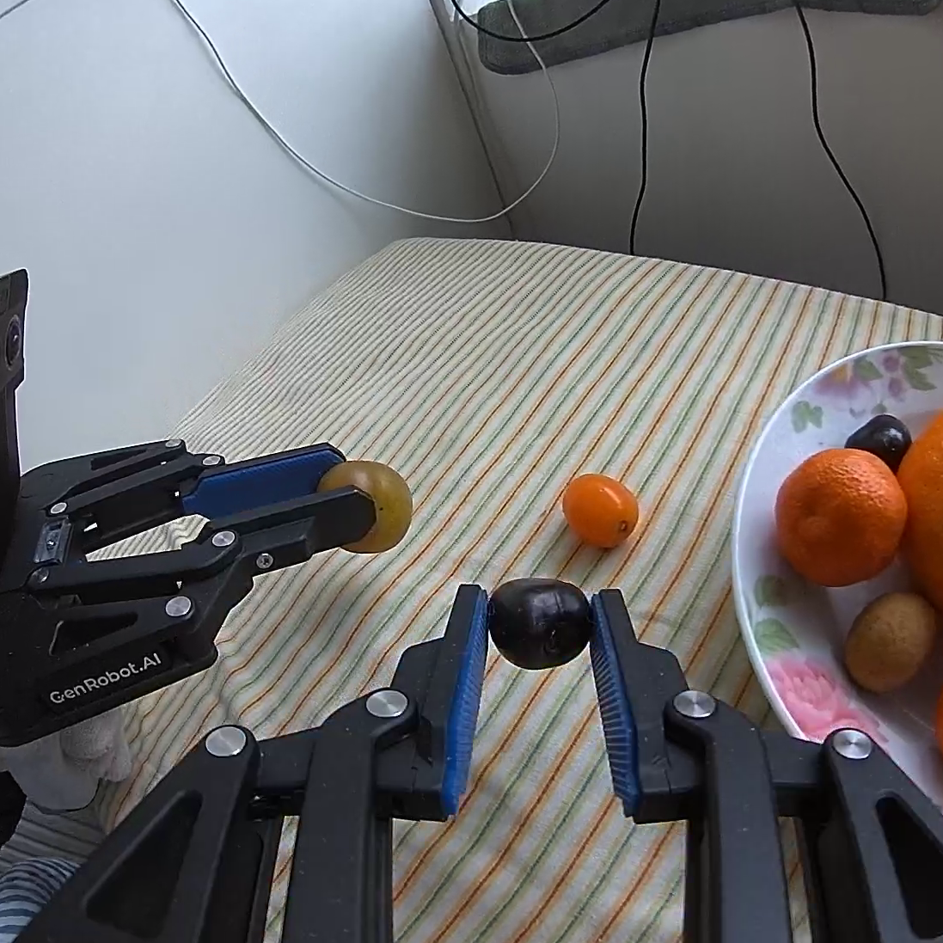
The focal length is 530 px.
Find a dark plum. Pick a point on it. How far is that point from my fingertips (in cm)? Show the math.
Where the fingertips would meet: at (535, 615), depth ≈ 12.9 cm
Dark plum: at (536, 623), depth ≈ 11.0 cm
Forward = object depth − fingertip depth = 11.0 − 12.9 = -1.9 cm
Right of the fingertips ≈ 0.0 cm
Down from the fingertips ≈ -0.4 cm
Distance = √(forward² + right² + down²) = √((-1.9)² + 0.0² + (-0.4)²) = 1.9 cm
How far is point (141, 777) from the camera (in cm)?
15.6
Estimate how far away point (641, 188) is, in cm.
44.4
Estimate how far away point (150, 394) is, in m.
0.337
